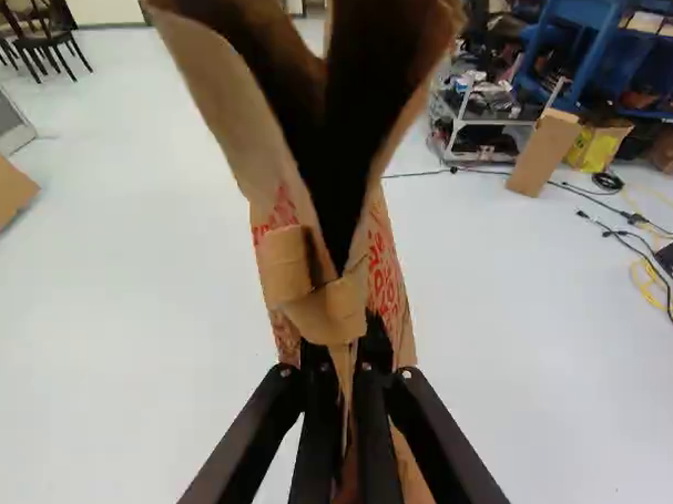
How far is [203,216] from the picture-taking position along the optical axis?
1.610 meters

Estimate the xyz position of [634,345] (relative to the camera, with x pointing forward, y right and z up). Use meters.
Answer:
(1.015, 1.246, -0.388)

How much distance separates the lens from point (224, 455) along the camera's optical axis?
0.089m

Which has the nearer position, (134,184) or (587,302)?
(587,302)

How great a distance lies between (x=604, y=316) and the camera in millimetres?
1116

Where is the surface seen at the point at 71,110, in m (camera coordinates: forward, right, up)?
(2.824, -2.774, 1.487)

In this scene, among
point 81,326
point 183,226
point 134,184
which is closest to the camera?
point 81,326

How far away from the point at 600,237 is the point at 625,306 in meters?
0.490

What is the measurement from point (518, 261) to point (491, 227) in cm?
26.6

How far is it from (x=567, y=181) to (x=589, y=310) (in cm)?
116.8

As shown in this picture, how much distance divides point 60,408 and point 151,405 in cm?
32.5

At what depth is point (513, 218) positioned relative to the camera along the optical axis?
1.571 meters

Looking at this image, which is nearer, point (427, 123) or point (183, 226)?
point (183, 226)

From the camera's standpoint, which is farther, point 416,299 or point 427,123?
point 427,123

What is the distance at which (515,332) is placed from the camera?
3.525 ft

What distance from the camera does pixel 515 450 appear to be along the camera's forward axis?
0.792 meters

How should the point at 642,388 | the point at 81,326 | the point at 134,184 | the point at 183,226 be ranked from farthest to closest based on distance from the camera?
the point at 134,184 > the point at 183,226 > the point at 81,326 > the point at 642,388

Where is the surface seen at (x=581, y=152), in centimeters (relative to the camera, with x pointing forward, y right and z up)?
(188.9, 181.6, 74.1)

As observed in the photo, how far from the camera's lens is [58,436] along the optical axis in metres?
0.838

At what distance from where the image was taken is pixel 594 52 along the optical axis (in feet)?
4.746

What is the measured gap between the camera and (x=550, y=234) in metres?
1.481

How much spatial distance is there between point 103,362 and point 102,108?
3045mm

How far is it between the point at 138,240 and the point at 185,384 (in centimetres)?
92.4
